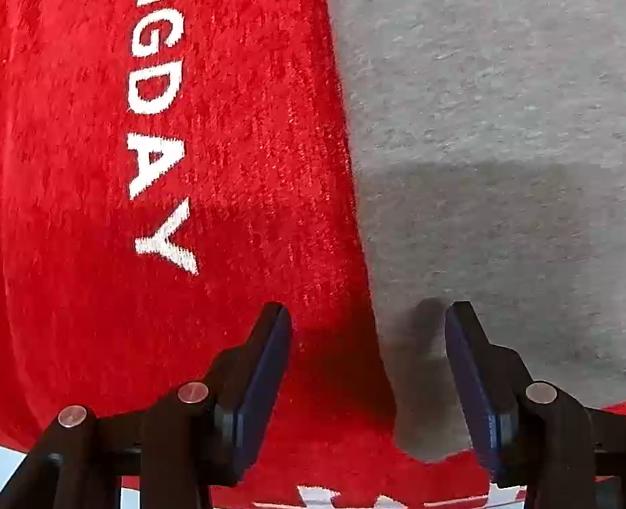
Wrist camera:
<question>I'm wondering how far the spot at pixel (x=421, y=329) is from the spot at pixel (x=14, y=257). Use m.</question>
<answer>It comes to 0.257 meters.</answer>
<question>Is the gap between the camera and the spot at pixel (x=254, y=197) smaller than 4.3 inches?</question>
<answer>no</answer>
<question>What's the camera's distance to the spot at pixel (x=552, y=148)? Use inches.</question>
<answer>It's 5.0 inches away.</answer>
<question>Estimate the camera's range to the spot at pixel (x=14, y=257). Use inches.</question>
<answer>Close to 9.2 inches.</answer>
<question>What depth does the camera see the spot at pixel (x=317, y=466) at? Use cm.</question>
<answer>Somewhere near 20.5 centimeters.</answer>
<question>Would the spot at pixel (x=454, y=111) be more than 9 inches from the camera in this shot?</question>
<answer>no</answer>
